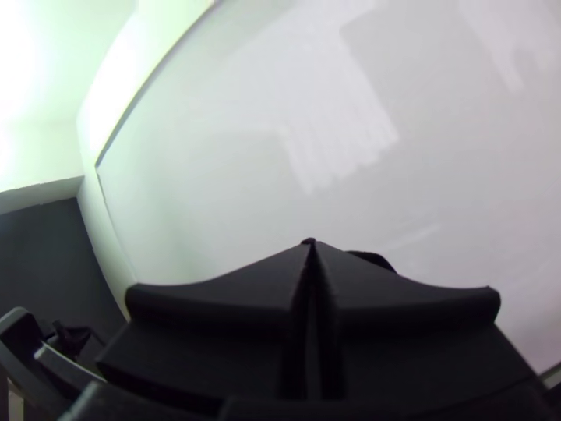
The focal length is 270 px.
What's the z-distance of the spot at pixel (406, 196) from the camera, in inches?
About 18.6 inches.
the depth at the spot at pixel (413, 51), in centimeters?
About 39.3 centimeters.
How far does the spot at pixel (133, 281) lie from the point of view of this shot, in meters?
About 1.157 meters.
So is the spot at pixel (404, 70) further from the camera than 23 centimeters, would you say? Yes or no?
Yes.
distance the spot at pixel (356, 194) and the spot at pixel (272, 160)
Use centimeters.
About 20.4 centimeters.
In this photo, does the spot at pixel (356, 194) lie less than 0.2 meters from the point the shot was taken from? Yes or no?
No.
